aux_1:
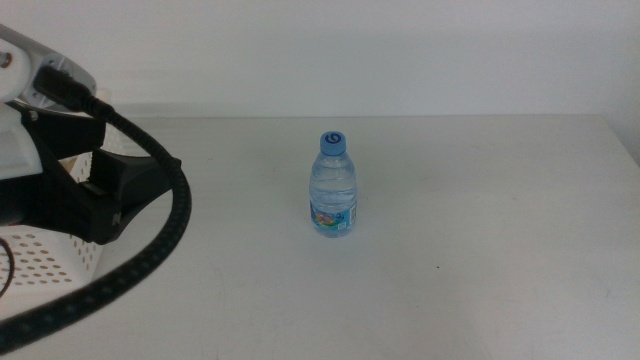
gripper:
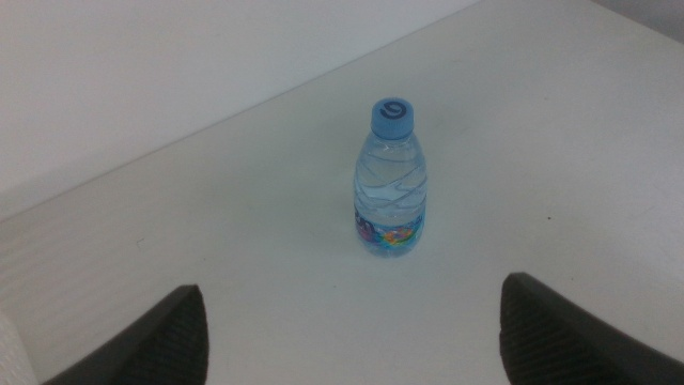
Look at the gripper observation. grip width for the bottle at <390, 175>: 0.06 m
